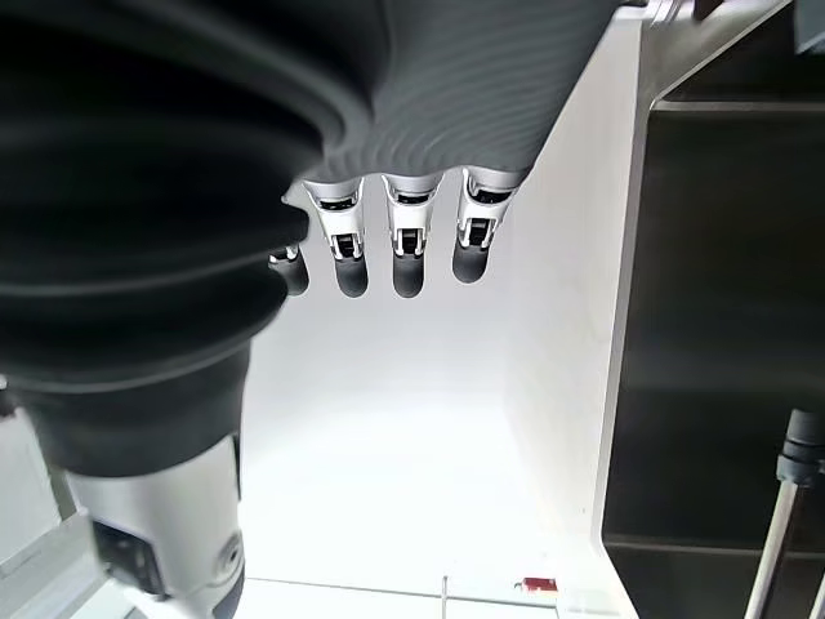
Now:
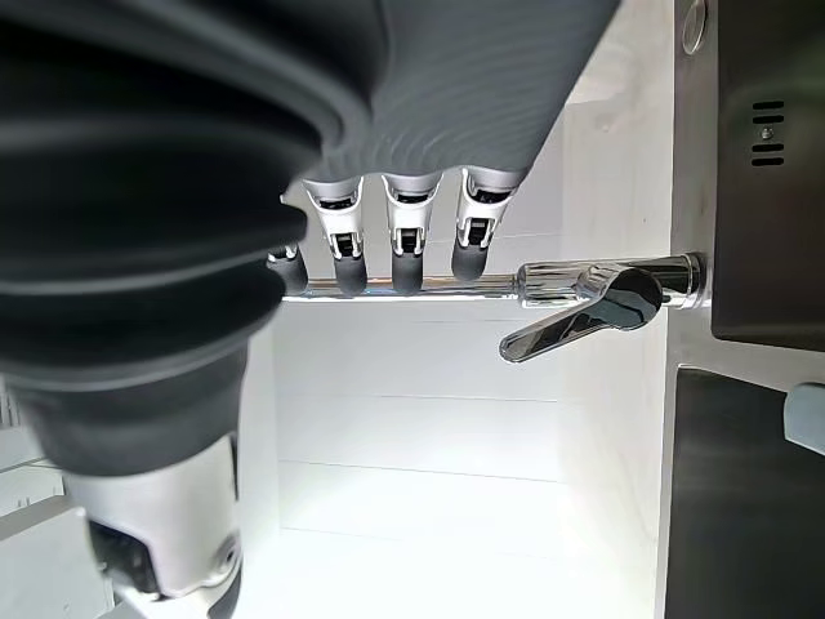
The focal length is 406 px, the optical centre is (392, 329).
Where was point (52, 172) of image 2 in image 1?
on the gripper
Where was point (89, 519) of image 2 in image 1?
on the gripper
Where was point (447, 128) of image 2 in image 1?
on the gripper
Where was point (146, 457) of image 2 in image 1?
on the gripper
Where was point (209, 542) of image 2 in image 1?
on the gripper
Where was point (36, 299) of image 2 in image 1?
on the gripper
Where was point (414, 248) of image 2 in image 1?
on the gripper
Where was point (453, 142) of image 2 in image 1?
on the gripper
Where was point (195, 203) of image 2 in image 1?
on the gripper
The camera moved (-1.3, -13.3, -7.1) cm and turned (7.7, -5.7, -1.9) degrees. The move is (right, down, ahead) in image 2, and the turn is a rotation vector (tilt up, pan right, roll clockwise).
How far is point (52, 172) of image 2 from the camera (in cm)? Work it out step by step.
In image 1: it moves with the camera, so can't triangulate
Estimated depth ≈ 4.5 cm
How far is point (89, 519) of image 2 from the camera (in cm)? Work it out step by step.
In image 1: it moves with the camera, so can't triangulate
Estimated depth ≈ 6.3 cm
